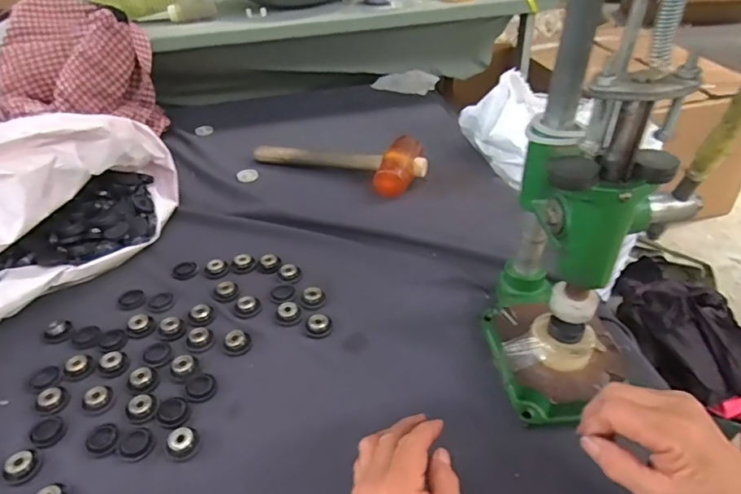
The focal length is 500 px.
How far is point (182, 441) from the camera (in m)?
0.46
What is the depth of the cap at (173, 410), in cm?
49.4
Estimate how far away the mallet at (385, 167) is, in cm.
83.5
